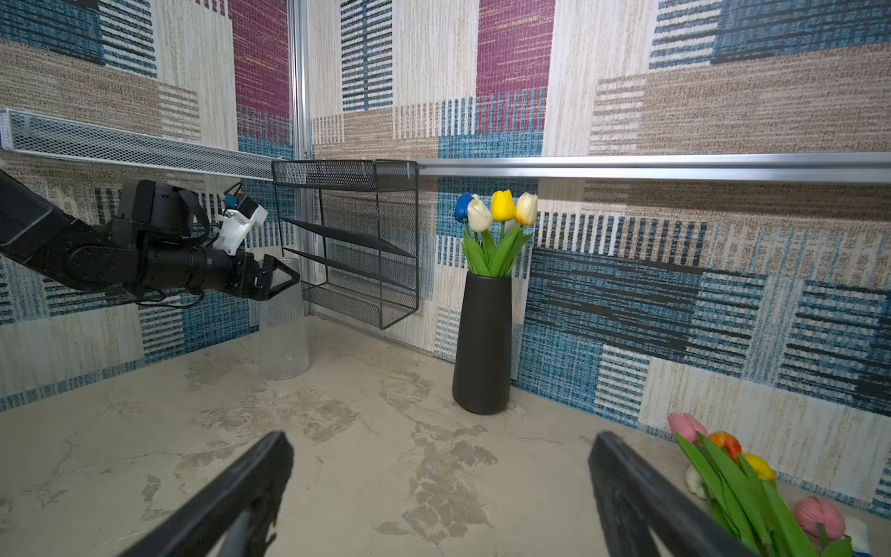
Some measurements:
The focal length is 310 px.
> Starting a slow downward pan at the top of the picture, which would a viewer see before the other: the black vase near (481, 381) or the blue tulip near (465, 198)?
the blue tulip
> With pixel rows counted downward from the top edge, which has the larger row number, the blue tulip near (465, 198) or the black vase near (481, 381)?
the black vase
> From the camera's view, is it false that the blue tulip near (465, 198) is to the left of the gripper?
yes
